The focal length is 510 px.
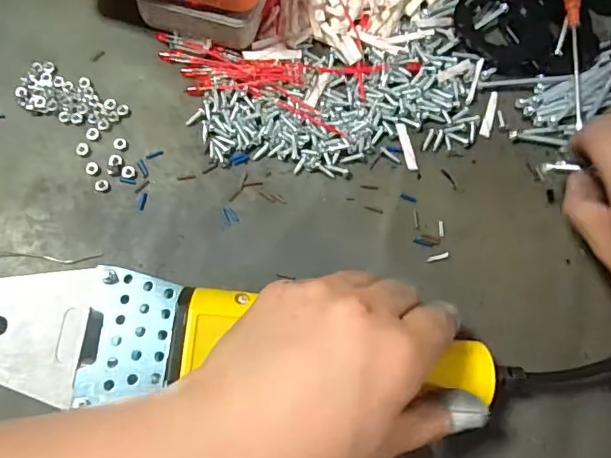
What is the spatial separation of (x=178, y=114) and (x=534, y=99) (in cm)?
22.6

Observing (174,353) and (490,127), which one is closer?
(174,353)

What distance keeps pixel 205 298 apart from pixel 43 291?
82 millimetres

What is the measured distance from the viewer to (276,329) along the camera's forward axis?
0.196 meters

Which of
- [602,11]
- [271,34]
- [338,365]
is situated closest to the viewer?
[338,365]

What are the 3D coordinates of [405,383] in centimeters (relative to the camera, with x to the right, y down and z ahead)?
(3.4, 5.4, 18.6)

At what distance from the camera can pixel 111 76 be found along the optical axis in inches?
12.51

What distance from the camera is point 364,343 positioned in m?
0.184

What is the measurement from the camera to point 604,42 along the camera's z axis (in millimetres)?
363

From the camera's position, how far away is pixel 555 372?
28.9 cm

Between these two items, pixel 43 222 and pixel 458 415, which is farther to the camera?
pixel 43 222

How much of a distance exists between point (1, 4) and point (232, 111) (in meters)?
0.183

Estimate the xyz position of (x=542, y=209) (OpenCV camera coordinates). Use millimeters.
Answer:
(139, -12, 318)

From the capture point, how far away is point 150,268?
0.283 metres

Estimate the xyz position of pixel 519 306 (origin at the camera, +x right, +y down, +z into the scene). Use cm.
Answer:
(11.8, 4.3, 30.0)

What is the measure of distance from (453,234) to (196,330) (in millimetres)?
161

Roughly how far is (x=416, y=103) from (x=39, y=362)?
0.259 m

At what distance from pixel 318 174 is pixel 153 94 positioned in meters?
0.117

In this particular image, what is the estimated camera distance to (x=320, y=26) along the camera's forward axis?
33.2cm

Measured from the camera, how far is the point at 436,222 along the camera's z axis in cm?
30.7

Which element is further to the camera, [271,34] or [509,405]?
[271,34]

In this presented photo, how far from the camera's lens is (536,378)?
286 millimetres

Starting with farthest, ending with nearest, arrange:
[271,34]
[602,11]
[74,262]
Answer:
[602,11]
[271,34]
[74,262]
